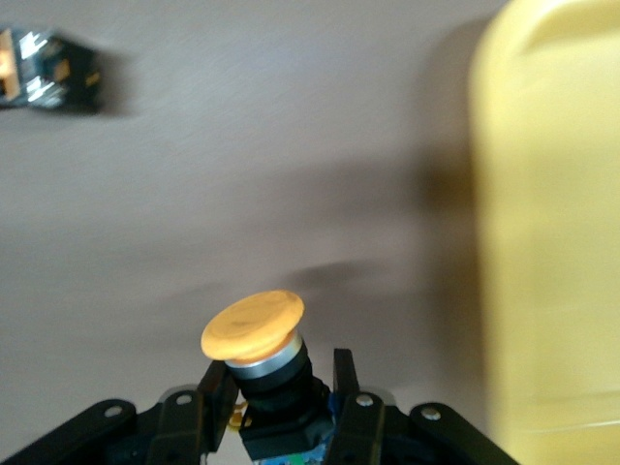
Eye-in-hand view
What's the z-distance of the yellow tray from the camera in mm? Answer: 195 mm
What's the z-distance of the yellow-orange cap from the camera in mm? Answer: 136 mm
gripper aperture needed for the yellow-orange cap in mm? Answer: 39 mm
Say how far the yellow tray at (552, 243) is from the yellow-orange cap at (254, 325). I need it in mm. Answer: 161 mm
